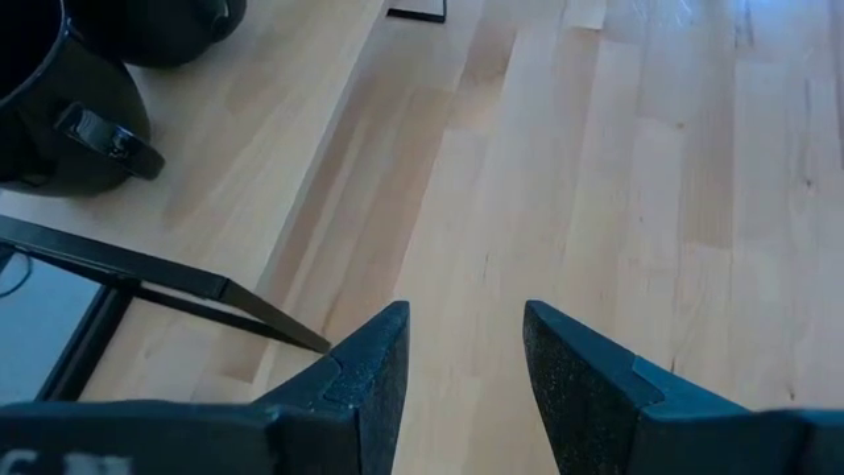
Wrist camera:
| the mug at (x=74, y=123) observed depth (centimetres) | 21.0 |
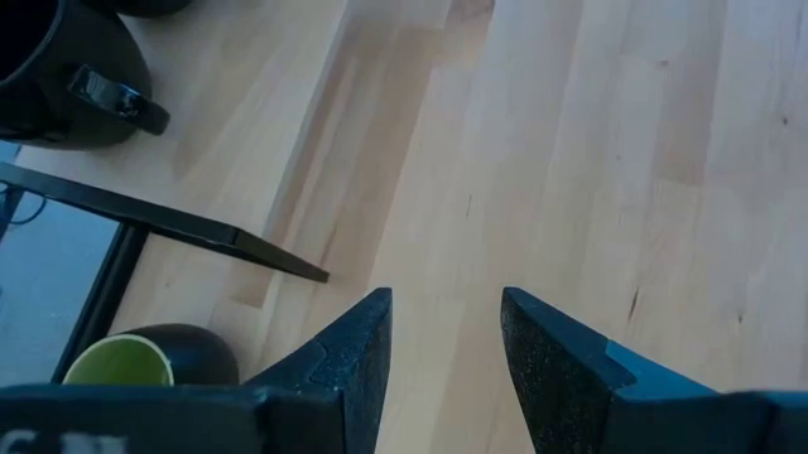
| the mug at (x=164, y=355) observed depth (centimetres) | 28.8 |
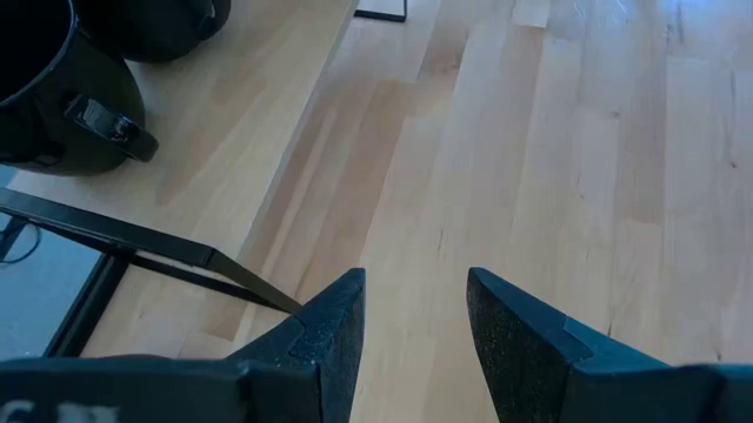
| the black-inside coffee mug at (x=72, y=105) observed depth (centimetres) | 21.2 |
